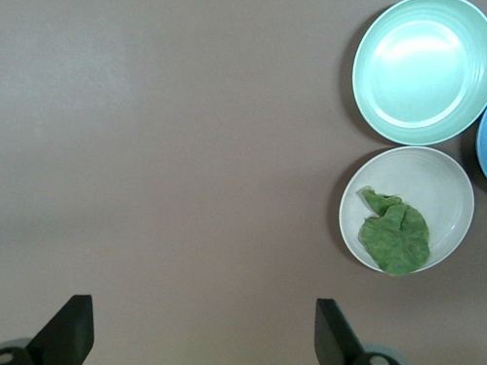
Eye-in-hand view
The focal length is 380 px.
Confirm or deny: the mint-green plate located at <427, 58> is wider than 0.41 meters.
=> no
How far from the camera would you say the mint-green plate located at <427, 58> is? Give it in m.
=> 0.518 meters
